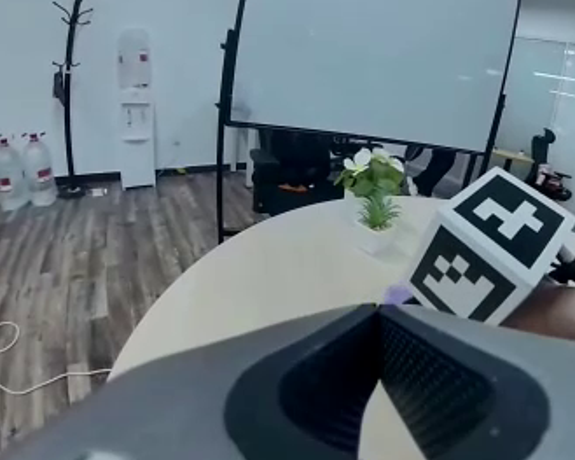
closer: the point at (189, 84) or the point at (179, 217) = The point at (179, 217).
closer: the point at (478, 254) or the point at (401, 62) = The point at (478, 254).
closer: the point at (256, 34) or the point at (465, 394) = The point at (465, 394).
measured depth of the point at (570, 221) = 3.6 in.
